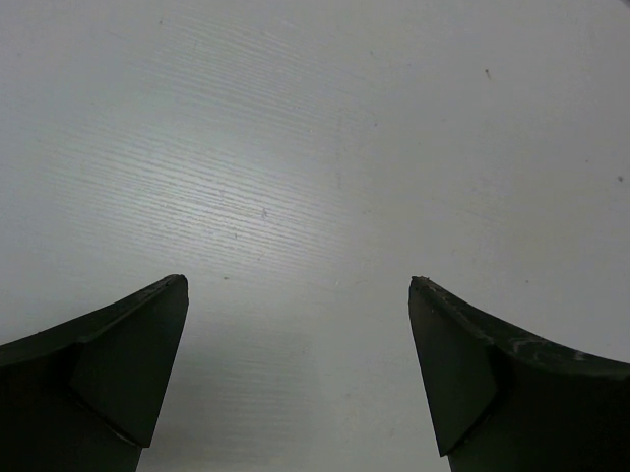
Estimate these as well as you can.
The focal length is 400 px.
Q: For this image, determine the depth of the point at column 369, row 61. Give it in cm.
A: 32.4 cm
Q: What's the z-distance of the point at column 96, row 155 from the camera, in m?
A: 0.241 m
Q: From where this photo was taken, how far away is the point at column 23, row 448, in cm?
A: 6.9 cm
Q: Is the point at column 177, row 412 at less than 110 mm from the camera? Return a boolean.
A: false
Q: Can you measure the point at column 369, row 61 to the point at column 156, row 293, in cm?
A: 27.4 cm
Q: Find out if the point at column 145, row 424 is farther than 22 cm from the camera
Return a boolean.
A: false
